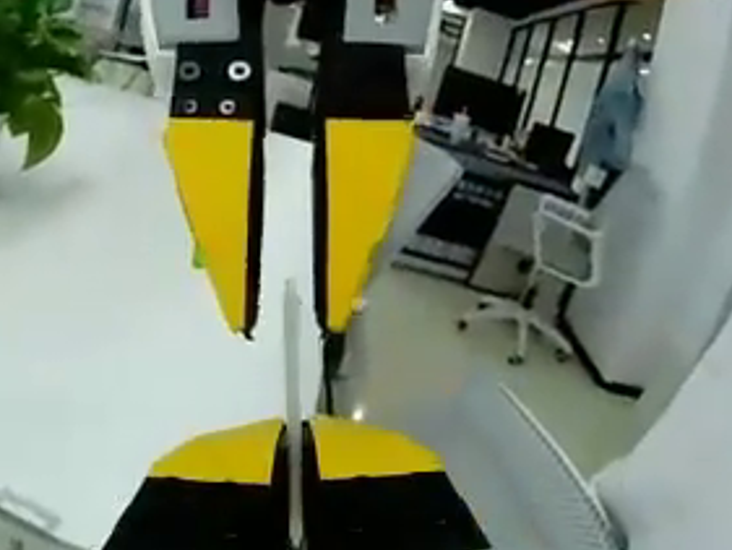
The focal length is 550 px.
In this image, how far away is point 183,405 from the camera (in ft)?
1.386

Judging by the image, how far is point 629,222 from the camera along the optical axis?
2.445 metres

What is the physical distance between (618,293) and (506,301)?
0.639 m

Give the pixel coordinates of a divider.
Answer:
(293, 379)

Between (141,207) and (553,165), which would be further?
(553,165)

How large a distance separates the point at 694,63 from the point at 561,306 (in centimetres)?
143.5

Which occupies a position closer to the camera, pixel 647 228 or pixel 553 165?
pixel 647 228

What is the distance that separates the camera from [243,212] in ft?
0.382

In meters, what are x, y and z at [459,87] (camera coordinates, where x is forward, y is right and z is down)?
(3.323, 0.620, -1.171)

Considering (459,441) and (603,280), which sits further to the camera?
(603,280)

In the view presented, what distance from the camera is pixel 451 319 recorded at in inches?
104.12

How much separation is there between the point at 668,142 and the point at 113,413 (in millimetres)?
2545

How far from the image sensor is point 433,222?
3071 mm

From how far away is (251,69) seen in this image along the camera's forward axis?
0.123m

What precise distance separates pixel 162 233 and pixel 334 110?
66.2cm

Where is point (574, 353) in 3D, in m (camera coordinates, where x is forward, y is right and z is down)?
(2.639, 1.058, 0.423)

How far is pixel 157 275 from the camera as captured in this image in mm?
608

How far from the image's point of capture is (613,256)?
2517 mm
